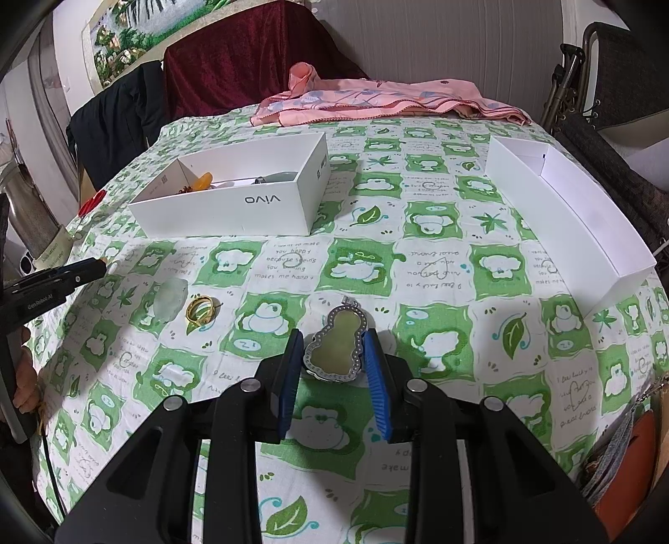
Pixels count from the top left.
- distance camera the surface at column 286, row 175
- Maybe 23.0 centimetres.
- distance camera the surface at column 404, row 147
- Maybe 26.4 centimetres.
- distance camera the surface at column 438, row 338
- Maybe 12.1 centimetres.
- distance camera the surface at column 287, row 403
- Maybe 7.4 centimetres.
- distance camera the surface at column 236, row 276
- Maybe 16.8 centimetres.
- distance camera the surface at column 163, row 369
- Maybe 12.5 centimetres.
